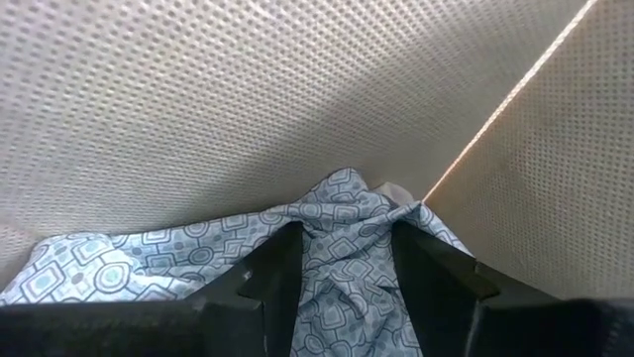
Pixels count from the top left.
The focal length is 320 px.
Which of the pale patterned garment at (337, 238) and pixel (140, 134) is at the greater distance from the camera?
Answer:
The pale patterned garment at (337, 238)
How much more depth does pixel (264, 228) have than pixel (162, 138)? Give it in cm.
Answer:
3.0 centimetres
How long would a straight line from pixel (264, 228) to the pale patterned garment at (337, 238) be? Give it in cm.
Answer:
2.4 centimetres
Depth to pixel (229, 281), please. Give it in cm.
Answer:
6.6 centimetres
Pixel (184, 88) or pixel (581, 342), which one's closer?
Answer:
Pixel (581, 342)
